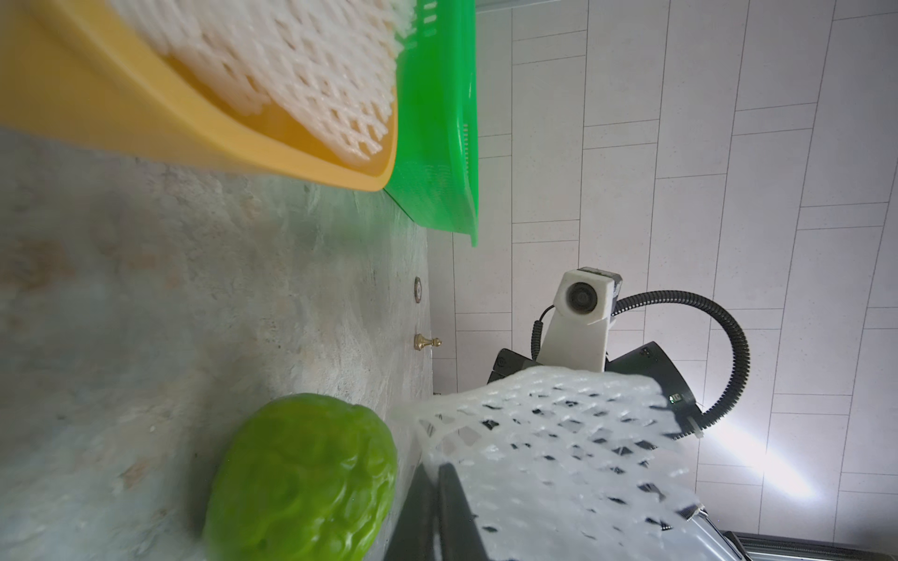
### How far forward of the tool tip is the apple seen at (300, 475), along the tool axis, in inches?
approx. 0.3 in

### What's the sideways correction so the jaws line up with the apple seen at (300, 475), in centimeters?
left 4.7 cm

